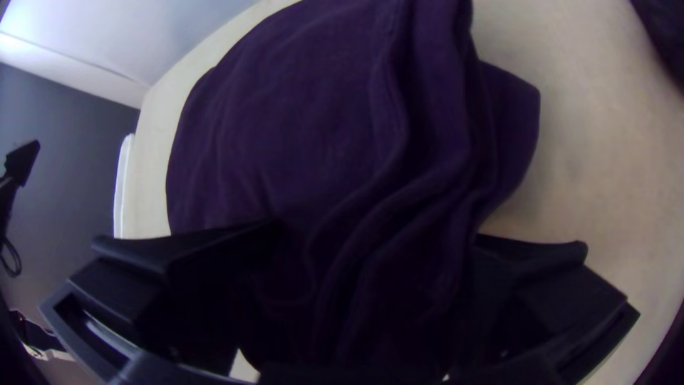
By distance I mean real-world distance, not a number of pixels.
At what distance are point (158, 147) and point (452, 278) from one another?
0.462 metres

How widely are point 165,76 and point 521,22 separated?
61.7 cm

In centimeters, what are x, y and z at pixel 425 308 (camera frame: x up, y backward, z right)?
(-5.3, -7.5, 3.0)

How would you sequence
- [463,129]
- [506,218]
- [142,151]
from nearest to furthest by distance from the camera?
[463,129], [506,218], [142,151]

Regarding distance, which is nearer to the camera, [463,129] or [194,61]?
[463,129]

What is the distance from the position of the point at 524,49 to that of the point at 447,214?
0.104 metres

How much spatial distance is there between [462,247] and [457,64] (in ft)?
0.197

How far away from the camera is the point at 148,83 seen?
2.438 feet

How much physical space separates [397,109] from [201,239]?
0.073 m

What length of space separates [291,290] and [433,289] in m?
0.058

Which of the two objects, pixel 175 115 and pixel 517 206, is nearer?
pixel 517 206

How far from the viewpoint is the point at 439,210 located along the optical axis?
0.236 feet

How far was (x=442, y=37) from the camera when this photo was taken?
7.1 centimetres

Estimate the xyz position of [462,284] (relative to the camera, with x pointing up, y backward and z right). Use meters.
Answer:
(-0.042, -0.070, 0.041)

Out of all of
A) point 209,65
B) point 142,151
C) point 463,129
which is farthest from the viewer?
point 142,151

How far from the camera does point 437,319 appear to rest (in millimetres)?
74

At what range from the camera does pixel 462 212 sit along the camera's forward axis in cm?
7.1

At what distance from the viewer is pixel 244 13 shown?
26.0 cm

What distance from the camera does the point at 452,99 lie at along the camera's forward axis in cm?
7.1

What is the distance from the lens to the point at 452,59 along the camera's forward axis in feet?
0.229

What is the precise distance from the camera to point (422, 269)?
76mm

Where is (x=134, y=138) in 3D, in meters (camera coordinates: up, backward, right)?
(0.075, -0.535, -0.627)

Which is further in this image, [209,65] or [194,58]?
[194,58]
